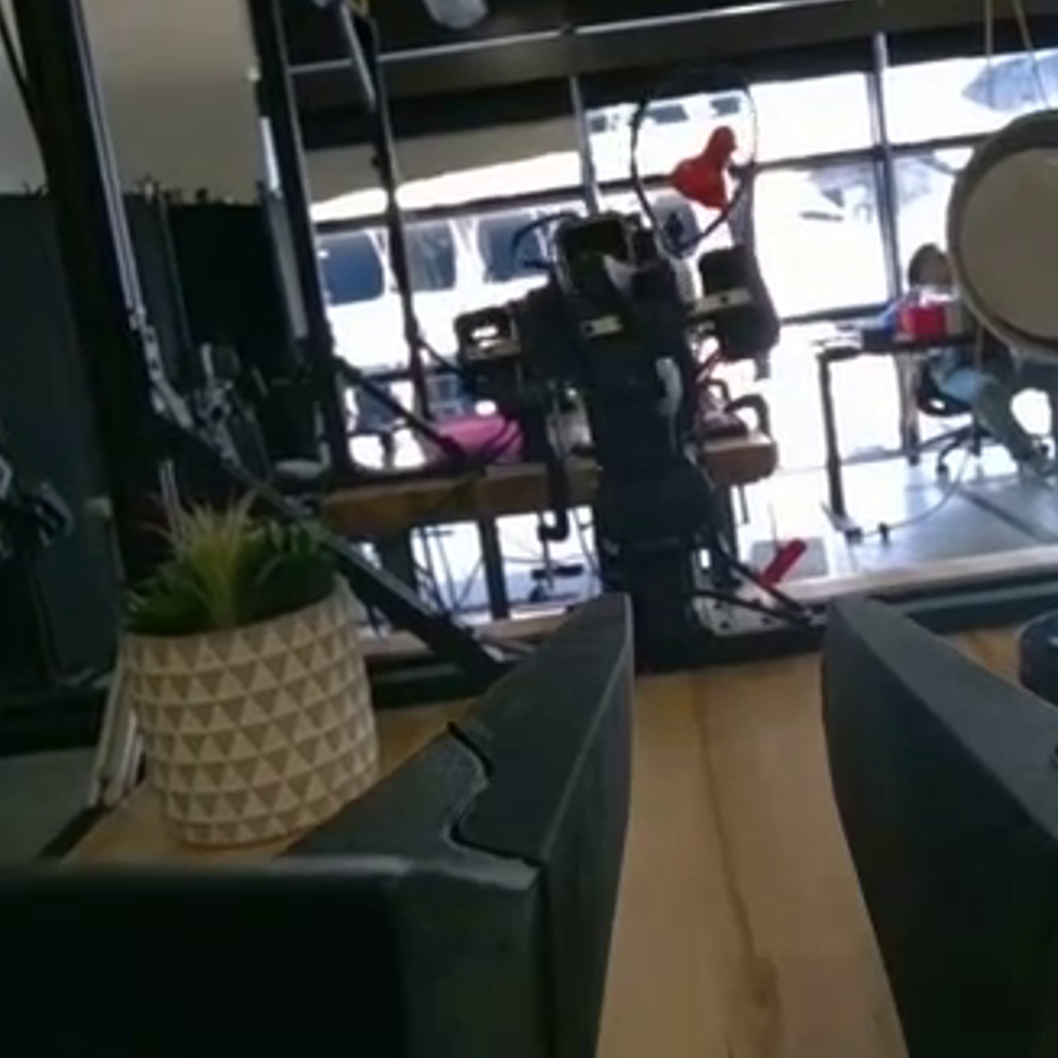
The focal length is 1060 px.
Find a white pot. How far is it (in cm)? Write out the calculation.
Position in the image: (250, 697)
Opposite edges: (148, 749), (366, 700)
Span in the image = sqrt((366 - 148)^2 + (749 - 700)^2) = 223 px
Actual span: about 12.0 cm
Depth = focal length * actual span / span in the image = 1060 * 12.0 / 223 = 57.0 cm
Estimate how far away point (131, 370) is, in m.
0.727
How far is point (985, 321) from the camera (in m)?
0.565
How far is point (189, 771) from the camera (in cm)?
57.9
